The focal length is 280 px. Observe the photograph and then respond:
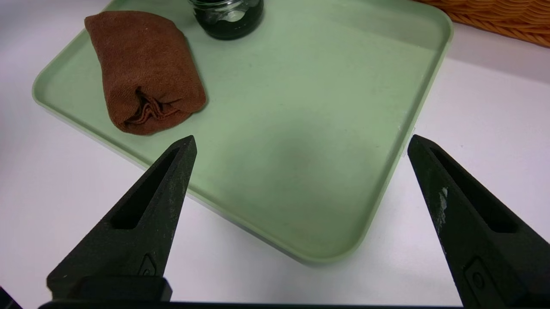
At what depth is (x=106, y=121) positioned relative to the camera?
28.5 cm

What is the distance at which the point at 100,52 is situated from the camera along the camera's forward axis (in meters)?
0.24

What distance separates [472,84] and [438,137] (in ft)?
0.21

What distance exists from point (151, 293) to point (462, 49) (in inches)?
12.42

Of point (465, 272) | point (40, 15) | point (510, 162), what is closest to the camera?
point (465, 272)

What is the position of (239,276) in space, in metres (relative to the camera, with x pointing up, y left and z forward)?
(-0.090, 0.029, 0.209)

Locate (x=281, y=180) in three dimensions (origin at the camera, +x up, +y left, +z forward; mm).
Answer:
(-20, -4, 233)

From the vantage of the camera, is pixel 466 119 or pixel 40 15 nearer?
pixel 466 119

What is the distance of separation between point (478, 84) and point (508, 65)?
0.04 metres

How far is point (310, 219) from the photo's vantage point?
21.7 centimetres

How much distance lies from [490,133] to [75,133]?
39.0cm

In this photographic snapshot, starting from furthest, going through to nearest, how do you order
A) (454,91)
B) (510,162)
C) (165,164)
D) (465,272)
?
(454,91) > (510,162) > (165,164) > (465,272)

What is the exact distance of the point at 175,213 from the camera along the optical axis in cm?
9.7

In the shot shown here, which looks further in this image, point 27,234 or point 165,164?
point 27,234

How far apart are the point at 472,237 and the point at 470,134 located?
0.19 m

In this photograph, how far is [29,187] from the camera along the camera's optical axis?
270 mm

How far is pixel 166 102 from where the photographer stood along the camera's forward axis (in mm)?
248

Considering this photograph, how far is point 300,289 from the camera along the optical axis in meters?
0.20

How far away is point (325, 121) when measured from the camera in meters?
0.25

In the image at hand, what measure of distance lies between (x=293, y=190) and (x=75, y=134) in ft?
0.78

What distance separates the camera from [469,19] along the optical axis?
0.27 metres

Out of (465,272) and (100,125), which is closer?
(465,272)

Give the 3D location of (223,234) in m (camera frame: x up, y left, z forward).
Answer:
(-0.062, 0.043, 0.224)
